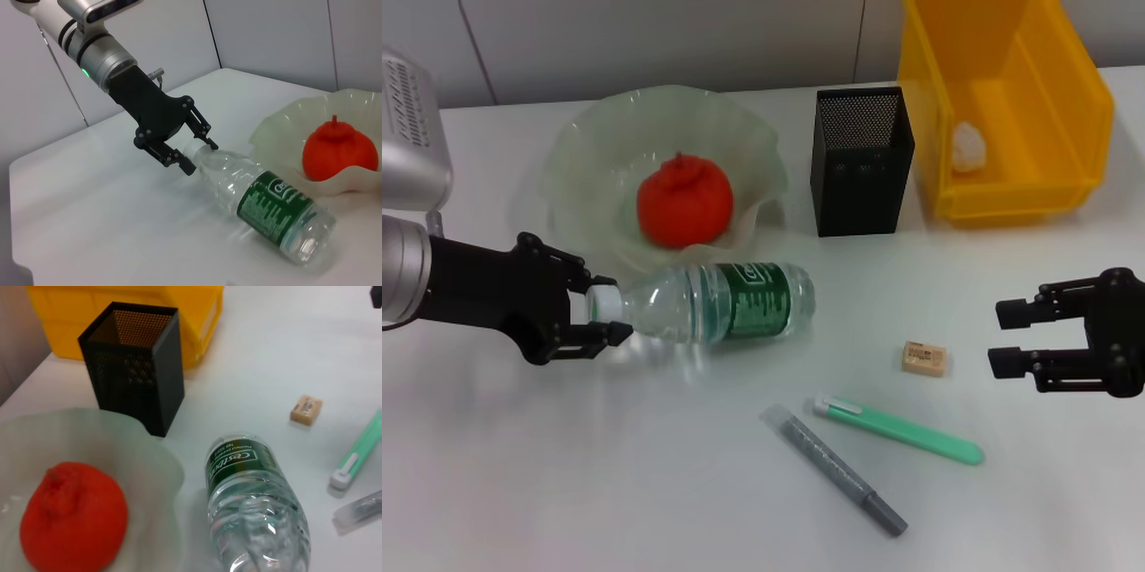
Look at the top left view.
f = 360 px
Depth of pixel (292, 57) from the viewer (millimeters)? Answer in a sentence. Seen from the camera, pixel (292, 57) lies at a depth of 765 mm.
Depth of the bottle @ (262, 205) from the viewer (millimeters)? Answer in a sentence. Seen from the camera, the bottle @ (262, 205) lies at a depth of 357 mm.
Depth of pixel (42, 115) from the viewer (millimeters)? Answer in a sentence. Seen from the camera, pixel (42, 115) lies at a depth of 845 mm.
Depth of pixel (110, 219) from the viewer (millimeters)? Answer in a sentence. Seen from the camera, pixel (110, 219) lies at a depth of 529 mm.
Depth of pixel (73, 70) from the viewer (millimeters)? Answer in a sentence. Seen from the camera, pixel (73, 70) lies at a depth of 847 mm.
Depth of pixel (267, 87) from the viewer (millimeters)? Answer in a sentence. Seen from the camera, pixel (267, 87) lies at a depth of 799 mm.
